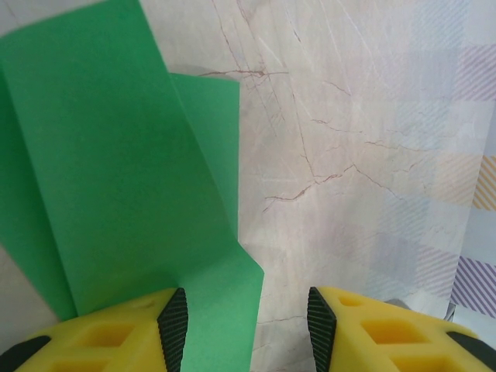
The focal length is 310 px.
| gap fingertips the green paper near (133, 203) | 1.8 in |
